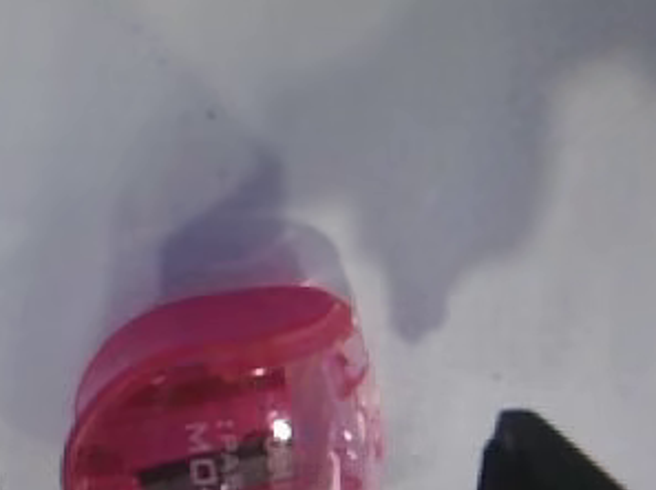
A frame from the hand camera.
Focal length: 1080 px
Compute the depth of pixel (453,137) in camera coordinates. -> 0.141 m
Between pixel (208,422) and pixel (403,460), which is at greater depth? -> pixel (403,460)
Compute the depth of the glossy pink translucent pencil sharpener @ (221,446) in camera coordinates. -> 0.134 m
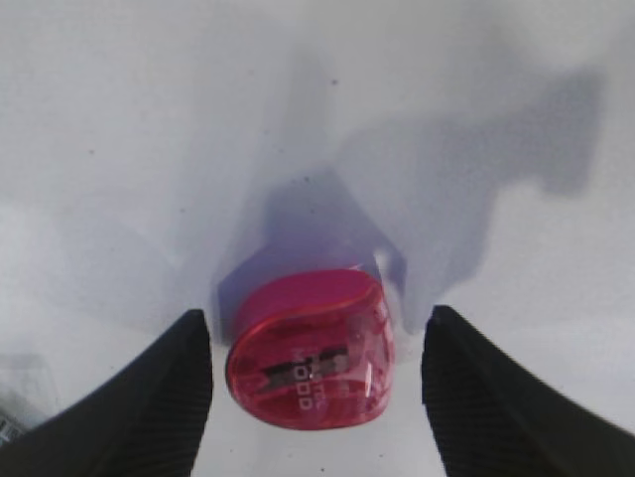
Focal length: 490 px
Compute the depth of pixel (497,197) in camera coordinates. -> 0.118 m
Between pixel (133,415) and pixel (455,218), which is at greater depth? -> pixel (455,218)
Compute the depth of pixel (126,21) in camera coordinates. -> 0.100 m
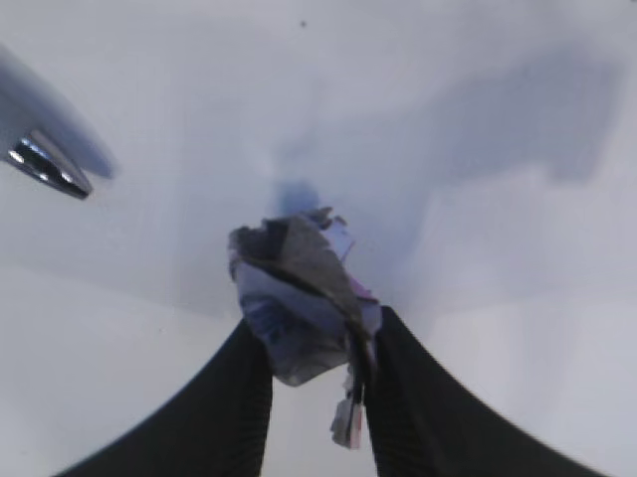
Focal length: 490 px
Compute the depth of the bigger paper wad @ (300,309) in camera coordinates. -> 0.095 m
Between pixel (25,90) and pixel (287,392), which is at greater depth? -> pixel (287,392)
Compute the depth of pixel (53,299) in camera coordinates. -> 0.133 m
